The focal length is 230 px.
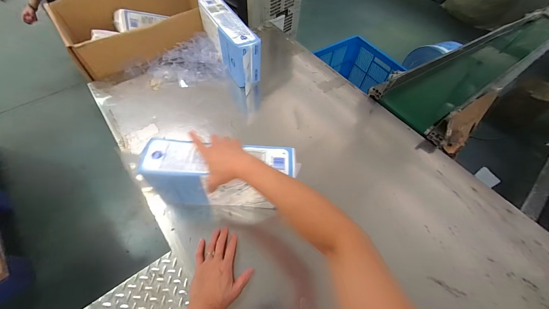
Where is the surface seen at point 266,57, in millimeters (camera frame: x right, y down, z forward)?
(-46, -569, 1358)

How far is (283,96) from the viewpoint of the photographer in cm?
150.4

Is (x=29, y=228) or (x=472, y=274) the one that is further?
(x=29, y=228)

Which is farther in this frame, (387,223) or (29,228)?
(29,228)

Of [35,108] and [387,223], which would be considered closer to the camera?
[387,223]

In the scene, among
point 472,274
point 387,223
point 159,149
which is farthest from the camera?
point 387,223

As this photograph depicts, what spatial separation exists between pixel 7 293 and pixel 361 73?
93.27 inches

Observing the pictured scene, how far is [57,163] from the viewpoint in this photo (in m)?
1.40

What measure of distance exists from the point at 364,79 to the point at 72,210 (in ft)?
6.70

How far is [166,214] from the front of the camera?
0.58 metres

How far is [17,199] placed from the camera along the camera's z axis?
130.4cm

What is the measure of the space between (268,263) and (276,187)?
47.6 centimetres

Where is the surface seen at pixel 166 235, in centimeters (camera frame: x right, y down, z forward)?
(-26.2, 19.6, 56.1)

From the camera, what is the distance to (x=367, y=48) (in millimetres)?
1440

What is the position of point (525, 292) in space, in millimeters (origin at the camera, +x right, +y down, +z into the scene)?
(600, 329, 554)

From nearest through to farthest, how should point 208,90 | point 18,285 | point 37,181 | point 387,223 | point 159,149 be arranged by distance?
point 159,149 < point 387,223 < point 208,90 < point 18,285 < point 37,181

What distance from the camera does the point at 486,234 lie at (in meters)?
0.71

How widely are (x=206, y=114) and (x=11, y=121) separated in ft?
5.25

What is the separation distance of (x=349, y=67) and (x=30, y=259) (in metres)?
2.23

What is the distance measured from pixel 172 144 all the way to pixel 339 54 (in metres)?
1.45

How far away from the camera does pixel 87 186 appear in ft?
4.66

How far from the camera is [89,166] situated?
144.5cm

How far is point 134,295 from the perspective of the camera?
2.541 feet
